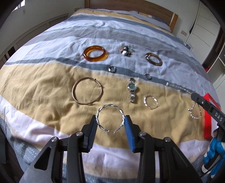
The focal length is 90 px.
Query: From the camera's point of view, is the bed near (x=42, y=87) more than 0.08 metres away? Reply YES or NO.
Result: YES
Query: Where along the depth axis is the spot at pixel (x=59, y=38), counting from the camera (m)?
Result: 0.322
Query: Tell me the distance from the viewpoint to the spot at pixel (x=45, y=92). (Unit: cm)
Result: 16.1
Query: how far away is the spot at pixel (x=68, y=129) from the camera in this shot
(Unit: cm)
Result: 13.5
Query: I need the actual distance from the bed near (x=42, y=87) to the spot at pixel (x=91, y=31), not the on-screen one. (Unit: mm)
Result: 420
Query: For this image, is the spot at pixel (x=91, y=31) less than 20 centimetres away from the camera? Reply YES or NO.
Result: NO
